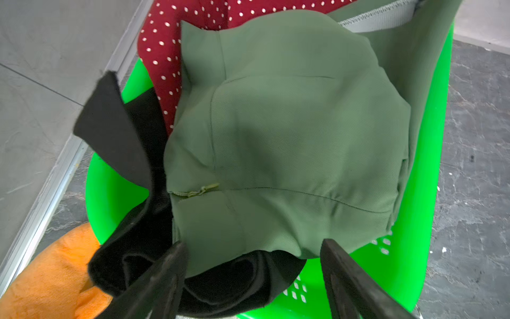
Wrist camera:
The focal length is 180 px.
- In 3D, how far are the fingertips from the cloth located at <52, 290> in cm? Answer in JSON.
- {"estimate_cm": 21.5}
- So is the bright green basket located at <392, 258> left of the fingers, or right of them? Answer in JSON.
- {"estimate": "right"}
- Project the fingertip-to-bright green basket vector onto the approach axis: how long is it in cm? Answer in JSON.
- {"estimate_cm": 2.3}
